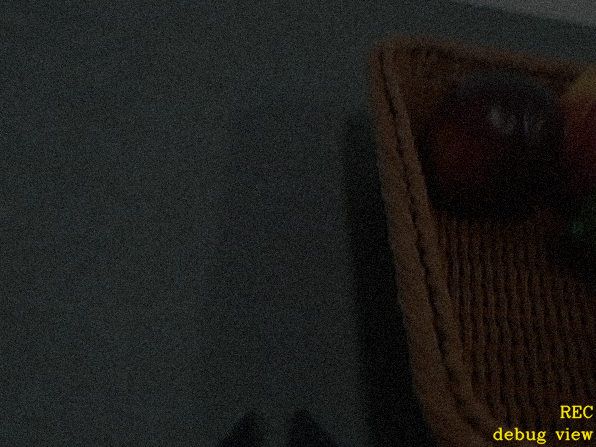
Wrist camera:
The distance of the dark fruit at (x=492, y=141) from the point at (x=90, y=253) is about 17.6 cm.
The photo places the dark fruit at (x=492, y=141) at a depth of 36.6 cm.
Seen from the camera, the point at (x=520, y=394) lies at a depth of 29.7 cm.
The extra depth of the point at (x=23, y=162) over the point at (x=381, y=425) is 9.1 cm.
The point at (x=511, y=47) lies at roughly 64.3 cm from the camera.
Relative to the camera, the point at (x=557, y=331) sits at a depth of 33.6 cm.
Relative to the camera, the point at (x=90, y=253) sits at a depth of 32.7 cm.
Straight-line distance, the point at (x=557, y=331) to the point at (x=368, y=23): 34.7 cm.
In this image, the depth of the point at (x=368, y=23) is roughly 62.2 cm.
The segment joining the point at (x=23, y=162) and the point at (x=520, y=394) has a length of 23.0 cm.
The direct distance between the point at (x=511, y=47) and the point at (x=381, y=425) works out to 43.5 cm.
